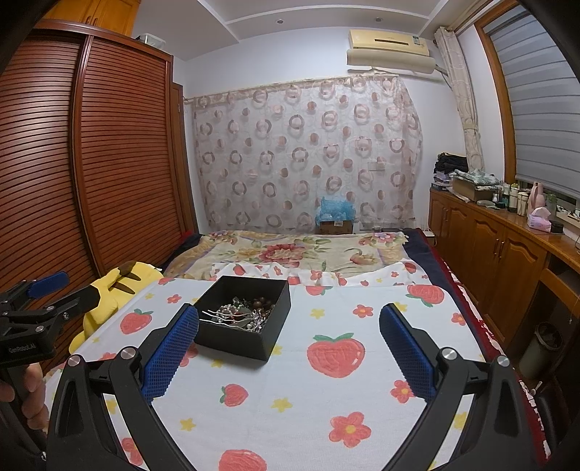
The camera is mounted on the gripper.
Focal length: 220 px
As the crow flies, the box seen at [245, 315] to the surface at [129, 224] is 0.94 m.
Measured point to point, the surface at [340, 193] and the surface at [354, 399] are 2.06 m apart.
In this image, the depth of the surface at [419, 113] is roughly 1.63 m.
